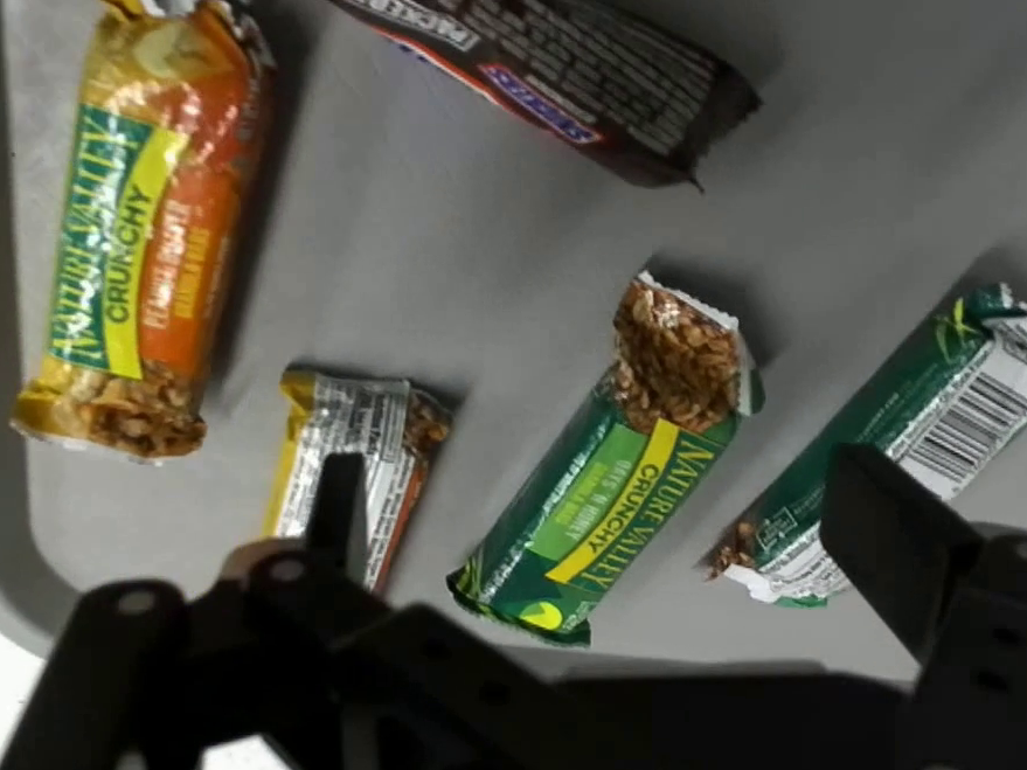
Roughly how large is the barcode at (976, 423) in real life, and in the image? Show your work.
True size: about 3.2 cm
Opposite edges: (934, 471), (1010, 387)
Size in the image = sqrt((1010 - 934)^2 + (471 - 387)^2) = 113 px
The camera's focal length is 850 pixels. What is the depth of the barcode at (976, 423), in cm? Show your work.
Distance from the camera = focal length * true size / size in the image = 850 * 3.2 / 113 = 24.1 cm
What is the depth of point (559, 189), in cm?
23.4
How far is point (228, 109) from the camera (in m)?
0.193
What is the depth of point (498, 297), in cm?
25.0
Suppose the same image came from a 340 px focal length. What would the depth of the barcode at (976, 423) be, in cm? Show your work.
Distance from the camera = focal length * true size / size in the image = 340 * 3.2 / 113 = 9.6 cm
